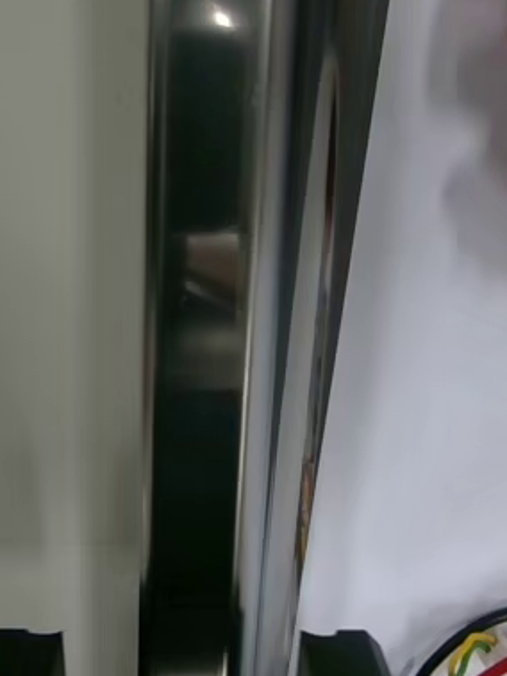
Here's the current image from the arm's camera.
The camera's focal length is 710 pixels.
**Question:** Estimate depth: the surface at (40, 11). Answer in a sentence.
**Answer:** The surface at (40, 11) appears at a camera distance of 0.087 m.

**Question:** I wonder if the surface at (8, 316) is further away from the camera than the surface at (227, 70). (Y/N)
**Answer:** Y.

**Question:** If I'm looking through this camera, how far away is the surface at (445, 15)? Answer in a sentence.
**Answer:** The surface at (445, 15) is at a depth of 0.092 m.

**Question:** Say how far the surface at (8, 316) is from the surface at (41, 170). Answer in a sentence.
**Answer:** The surface at (8, 316) and the surface at (41, 170) sit about 0.022 m from each other.

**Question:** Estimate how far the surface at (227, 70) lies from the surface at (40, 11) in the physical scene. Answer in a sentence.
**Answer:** A straight line from the surface at (40, 11) to the surface at (227, 70) would be 0.039 m long.

